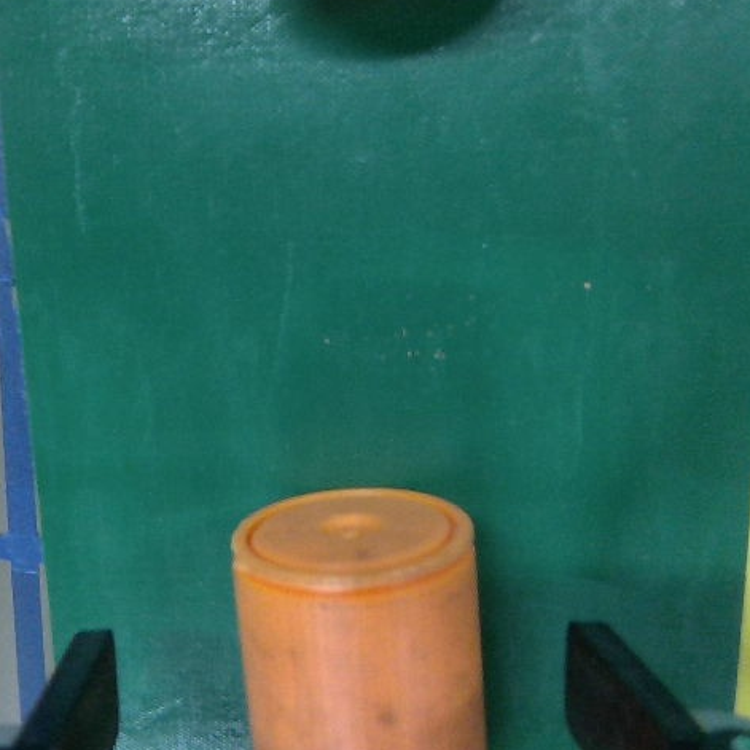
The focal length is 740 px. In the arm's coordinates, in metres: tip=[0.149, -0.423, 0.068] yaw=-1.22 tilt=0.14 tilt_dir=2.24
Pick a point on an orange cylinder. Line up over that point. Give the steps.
Orange cylinder: pixel (354, 577)
Where the gripper would land: (338, 649)
Gap right in the image ≈ 0.005 m
Gap up in the image ≈ 0.028 m
Image right, in the arm's axes = (cos(yaw), sin(yaw)) = (cos(-1.22), sin(-1.22)) = (0.344, -0.939)
Image up, in the arm's axes = (-sin(yaw), cos(yaw)) = (0.939, 0.344)
Move = gap right × image right + gap up × image up = 0.005 × (0.344, -0.939) + 0.028 × (0.939, 0.344) = (0.028, 0.005) m
Target = tip + move = (0.149, -0.423) + (0.028, 0.005) = (0.177, -0.418) m
Distance to move = √(0.028² + 0.005²) = 0.028 m
Lined up to begin with (within 0.02 m)? 0.028 ≥ 0.02, so no
